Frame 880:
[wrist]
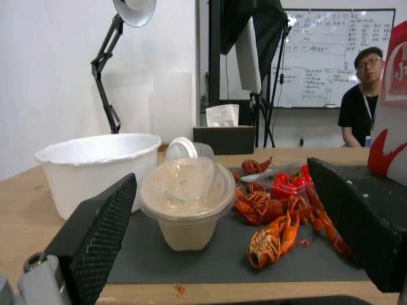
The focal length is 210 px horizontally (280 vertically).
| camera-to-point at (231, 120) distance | 0.785 metres |
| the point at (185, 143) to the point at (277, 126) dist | 2.659 metres |
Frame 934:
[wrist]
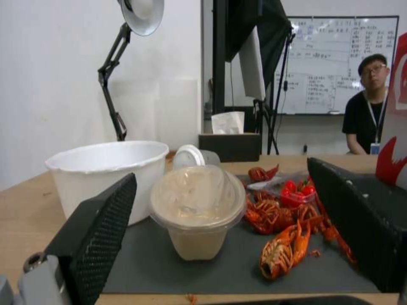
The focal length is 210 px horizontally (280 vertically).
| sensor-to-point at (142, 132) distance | 0.854 metres |
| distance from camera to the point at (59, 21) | 0.797 metres |
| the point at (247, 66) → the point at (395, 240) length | 1.525 metres |
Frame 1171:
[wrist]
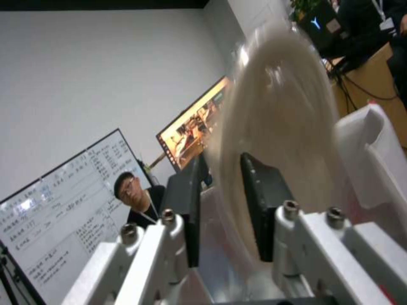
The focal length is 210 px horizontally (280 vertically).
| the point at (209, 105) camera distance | 1.382 metres |
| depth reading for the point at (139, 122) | 3.155 metres |
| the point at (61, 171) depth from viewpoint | 2.156 metres |
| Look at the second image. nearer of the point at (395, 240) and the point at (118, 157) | the point at (395, 240) |
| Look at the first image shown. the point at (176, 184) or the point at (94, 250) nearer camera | the point at (94, 250) |
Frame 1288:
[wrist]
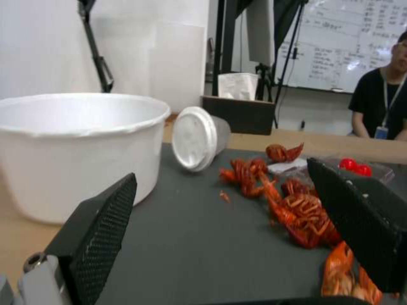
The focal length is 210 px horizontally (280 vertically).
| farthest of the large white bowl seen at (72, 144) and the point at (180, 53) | the point at (180, 53) |
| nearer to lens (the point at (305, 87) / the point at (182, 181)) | the point at (182, 181) |
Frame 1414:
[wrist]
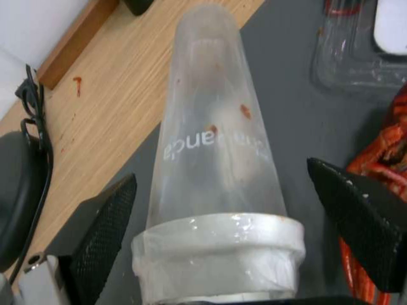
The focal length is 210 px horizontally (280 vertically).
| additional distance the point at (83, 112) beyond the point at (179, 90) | 0.155 metres |
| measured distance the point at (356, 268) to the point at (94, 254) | 0.138 metres |
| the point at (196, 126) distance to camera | 0.114 metres |
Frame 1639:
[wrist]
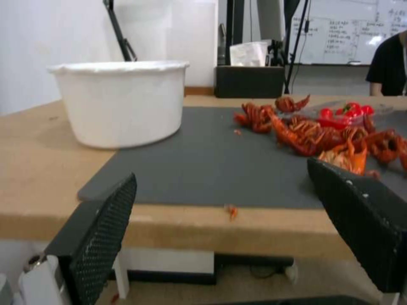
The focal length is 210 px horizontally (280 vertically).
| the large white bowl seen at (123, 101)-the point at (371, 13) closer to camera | the large white bowl seen at (123, 101) |
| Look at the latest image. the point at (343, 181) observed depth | 0.092 metres |
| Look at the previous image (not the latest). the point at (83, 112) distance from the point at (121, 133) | 0.086 metres |
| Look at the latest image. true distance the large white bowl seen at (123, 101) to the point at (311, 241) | 0.257 metres |
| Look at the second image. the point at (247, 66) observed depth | 1.487 metres |
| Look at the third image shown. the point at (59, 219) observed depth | 1.989 metres |
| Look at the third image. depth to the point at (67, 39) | 2.821 metres |
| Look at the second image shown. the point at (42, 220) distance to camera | 0.404 metres |
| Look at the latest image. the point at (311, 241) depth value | 0.177 metres |
